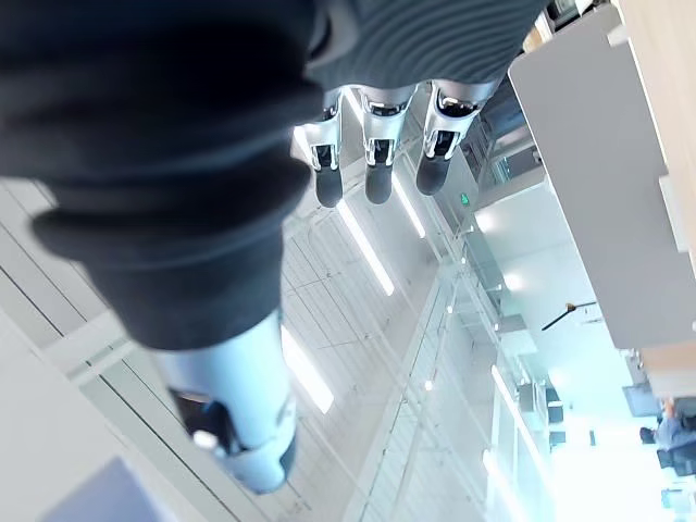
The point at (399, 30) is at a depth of 0.078 m.
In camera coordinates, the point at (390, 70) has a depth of 0.086 m.
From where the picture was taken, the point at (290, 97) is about 0.061 m away.
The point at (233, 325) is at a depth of 0.112 m.
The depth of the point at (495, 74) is 0.091 m.
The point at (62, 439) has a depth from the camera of 1.645 m.
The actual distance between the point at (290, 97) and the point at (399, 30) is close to 0.037 m.
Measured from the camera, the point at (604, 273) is 1.177 m away.
